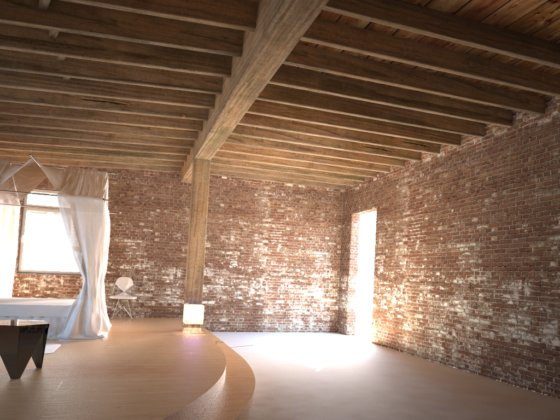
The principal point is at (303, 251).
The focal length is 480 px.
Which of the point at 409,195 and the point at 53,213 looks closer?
the point at 409,195

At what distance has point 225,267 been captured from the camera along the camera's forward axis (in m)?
11.5

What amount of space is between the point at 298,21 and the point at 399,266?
6.52 m

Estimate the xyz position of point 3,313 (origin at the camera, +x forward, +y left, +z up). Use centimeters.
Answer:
(687, 428, -88)

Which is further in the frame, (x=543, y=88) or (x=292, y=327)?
(x=292, y=327)

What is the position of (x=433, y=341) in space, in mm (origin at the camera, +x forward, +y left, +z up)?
(8485, -2292, -1580)

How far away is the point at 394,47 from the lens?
16.5 ft

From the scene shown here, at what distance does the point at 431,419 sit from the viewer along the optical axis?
4812 millimetres

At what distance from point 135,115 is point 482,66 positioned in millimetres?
5059

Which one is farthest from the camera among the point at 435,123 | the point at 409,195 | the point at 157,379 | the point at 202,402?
the point at 409,195

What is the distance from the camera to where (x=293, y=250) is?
12083 mm

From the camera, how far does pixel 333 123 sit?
735 cm

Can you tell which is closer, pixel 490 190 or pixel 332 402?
pixel 332 402

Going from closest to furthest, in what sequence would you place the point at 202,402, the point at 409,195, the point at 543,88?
the point at 202,402, the point at 543,88, the point at 409,195

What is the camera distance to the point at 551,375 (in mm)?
6117

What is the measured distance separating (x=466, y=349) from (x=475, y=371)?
365 millimetres

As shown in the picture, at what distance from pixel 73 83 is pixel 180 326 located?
484 cm

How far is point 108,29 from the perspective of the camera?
4.64 metres

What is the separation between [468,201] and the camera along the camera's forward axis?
7854 millimetres

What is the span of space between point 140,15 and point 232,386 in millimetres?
3916

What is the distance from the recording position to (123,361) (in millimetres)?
5509

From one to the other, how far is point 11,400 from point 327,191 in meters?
9.55

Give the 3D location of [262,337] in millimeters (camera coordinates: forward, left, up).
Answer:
(10747, 923, -1903)
